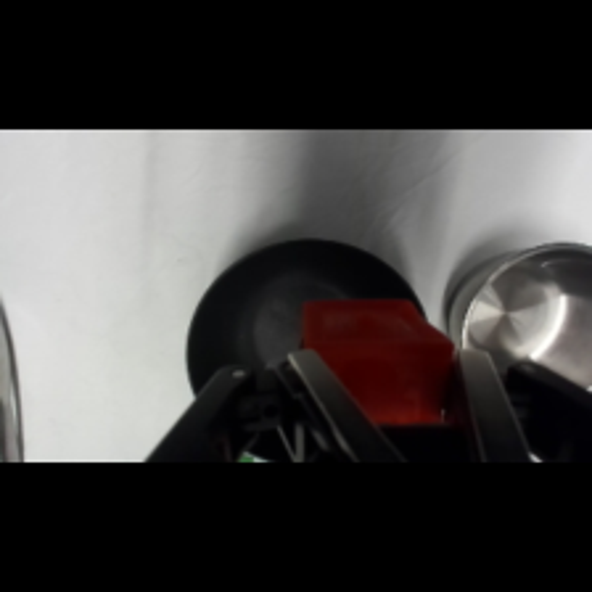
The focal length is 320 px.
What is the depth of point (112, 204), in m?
0.262
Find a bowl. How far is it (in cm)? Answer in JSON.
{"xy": [252, 310], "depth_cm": 28.0}
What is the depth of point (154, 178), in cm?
25.9
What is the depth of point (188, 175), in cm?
25.9
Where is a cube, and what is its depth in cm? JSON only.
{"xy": [376, 360], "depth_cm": 11.9}
